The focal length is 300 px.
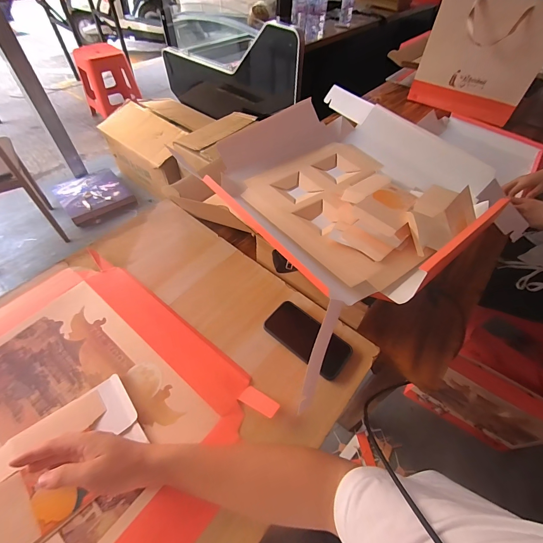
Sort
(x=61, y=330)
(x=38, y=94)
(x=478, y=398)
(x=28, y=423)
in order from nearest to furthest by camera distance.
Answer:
(x=28, y=423) < (x=61, y=330) < (x=478, y=398) < (x=38, y=94)

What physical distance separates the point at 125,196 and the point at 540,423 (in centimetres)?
221.6

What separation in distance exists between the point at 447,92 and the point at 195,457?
146.8 cm

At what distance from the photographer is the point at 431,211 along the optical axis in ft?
1.641

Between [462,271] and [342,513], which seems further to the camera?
[462,271]

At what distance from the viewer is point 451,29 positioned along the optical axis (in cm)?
99.5

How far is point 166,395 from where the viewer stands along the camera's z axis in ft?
1.572

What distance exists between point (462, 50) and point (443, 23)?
0.373 feet

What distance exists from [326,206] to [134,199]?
1.629m

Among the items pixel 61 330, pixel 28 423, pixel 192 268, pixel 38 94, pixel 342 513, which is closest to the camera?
pixel 342 513

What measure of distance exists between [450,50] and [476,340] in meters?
1.048

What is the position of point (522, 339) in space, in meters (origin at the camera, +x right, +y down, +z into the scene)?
(1.047, 0.285, 1.194)

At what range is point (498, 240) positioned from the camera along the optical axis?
0.725m

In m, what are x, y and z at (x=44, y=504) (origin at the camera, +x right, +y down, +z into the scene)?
(-0.291, 0.299, 0.395)

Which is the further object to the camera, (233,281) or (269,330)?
(233,281)

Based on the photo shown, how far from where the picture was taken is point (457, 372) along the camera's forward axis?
0.976 metres

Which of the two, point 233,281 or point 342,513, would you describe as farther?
point 233,281

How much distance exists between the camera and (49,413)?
1.527 ft

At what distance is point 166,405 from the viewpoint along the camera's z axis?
1.549 ft

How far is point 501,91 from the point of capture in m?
1.075

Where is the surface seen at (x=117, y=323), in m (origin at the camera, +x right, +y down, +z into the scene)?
(-0.271, 0.092, 0.536)

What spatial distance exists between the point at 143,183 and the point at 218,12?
43.04 inches

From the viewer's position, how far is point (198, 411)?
1.555 feet
